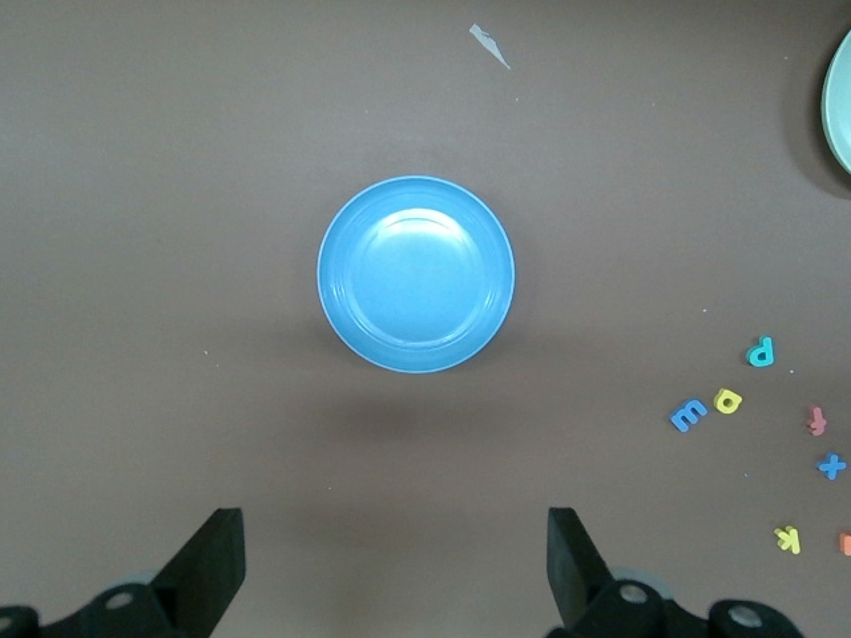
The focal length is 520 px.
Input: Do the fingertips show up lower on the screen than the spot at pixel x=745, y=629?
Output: No.
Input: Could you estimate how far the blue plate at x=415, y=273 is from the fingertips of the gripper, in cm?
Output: 38.5 cm.
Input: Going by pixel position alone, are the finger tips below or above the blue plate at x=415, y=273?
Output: Below.
